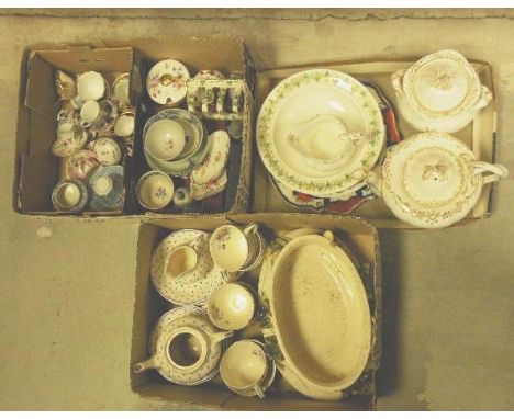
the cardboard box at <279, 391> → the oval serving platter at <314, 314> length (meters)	0.17
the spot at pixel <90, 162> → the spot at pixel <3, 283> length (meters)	0.34
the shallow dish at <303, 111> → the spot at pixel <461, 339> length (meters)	0.55
